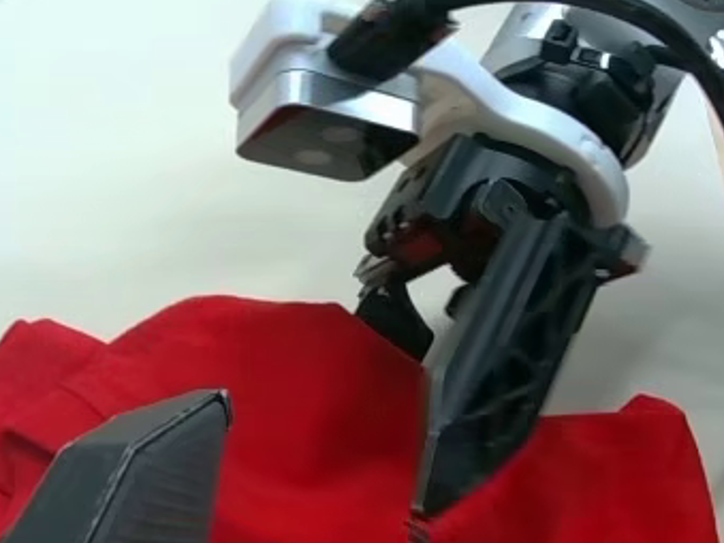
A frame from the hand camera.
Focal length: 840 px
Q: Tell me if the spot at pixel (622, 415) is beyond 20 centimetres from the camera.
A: yes
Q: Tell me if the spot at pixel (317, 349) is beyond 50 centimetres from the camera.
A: no
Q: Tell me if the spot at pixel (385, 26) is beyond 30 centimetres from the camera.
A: no
